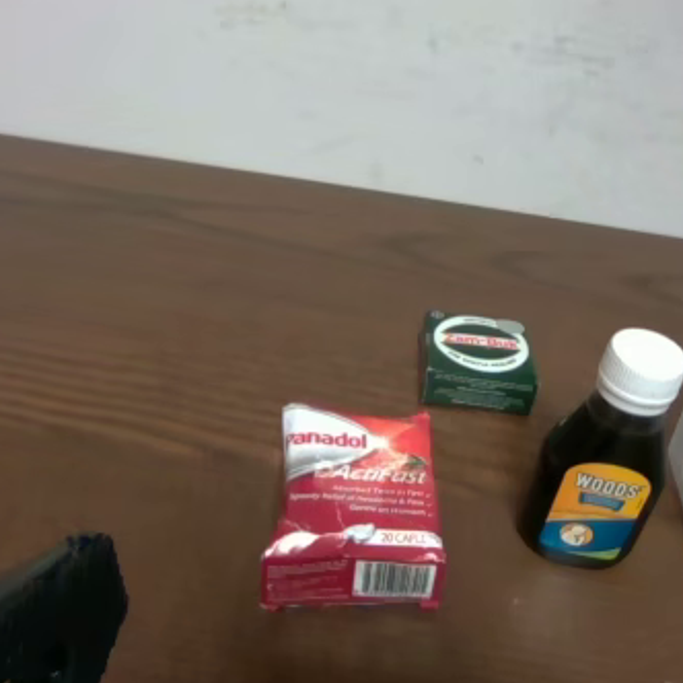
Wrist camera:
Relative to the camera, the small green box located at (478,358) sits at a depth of 37.4cm.
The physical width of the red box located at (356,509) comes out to 6.0cm.
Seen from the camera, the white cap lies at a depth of 23.9cm.
